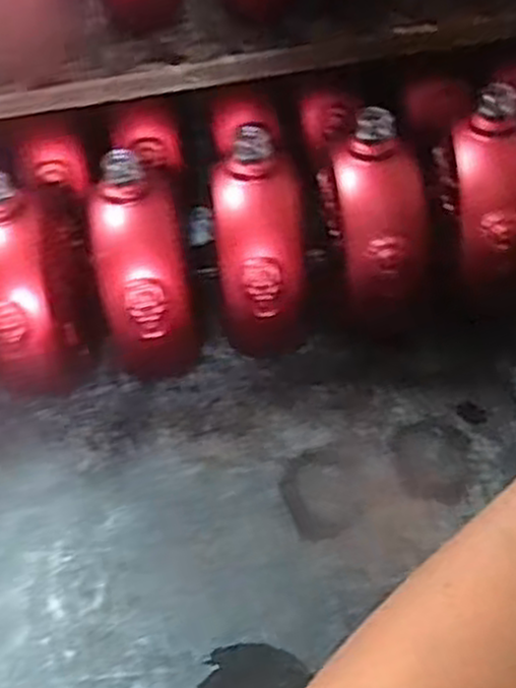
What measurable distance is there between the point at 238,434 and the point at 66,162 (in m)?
0.25

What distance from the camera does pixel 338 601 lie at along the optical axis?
45.5 centimetres

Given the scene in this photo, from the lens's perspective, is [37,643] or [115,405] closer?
[37,643]

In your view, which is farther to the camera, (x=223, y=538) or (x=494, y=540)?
(x=223, y=538)

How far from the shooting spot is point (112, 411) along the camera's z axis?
0.57 metres

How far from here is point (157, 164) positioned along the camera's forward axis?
0.63 m

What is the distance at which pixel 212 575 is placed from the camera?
47.6 cm

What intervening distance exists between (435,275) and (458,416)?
96 mm

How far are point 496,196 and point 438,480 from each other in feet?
0.62

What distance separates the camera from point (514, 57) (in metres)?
0.66

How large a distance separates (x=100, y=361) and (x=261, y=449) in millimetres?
156

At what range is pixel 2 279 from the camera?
0.52m

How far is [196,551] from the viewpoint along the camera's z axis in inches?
19.24

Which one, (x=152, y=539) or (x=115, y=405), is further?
(x=115, y=405)

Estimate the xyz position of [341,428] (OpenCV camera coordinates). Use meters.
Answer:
(0.057, 0.058, 0.544)

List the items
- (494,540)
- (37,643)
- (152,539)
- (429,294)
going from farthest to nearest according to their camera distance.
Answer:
(429,294) → (152,539) → (37,643) → (494,540)

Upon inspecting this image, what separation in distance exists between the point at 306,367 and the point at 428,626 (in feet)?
1.08

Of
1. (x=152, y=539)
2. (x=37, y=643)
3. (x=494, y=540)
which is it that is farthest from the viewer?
(x=152, y=539)

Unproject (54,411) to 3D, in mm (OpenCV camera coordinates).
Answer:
(-147, 49, 580)

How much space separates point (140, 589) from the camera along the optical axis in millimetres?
473

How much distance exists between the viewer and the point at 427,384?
566 millimetres

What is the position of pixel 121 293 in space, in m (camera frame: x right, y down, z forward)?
(-0.085, -0.031, 0.507)

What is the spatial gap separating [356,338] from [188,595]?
21.4 cm
